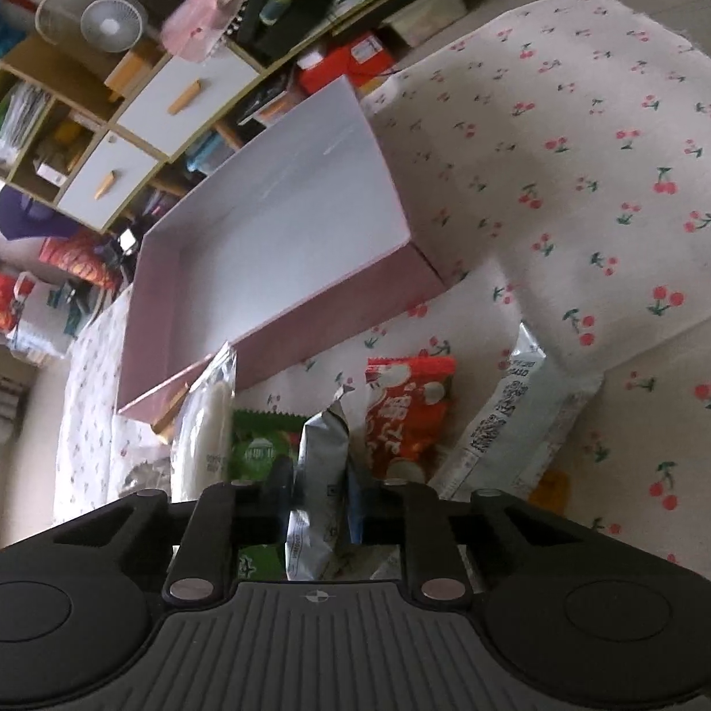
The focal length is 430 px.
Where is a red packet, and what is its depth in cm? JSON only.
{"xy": [408, 390], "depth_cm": 18.7}
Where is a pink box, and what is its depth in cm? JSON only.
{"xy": [290, 253], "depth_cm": 31.0}
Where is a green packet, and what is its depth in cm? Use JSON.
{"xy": [261, 437], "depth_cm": 18.4}
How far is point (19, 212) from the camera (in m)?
1.16
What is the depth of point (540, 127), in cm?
20.2
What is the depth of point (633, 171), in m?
0.16
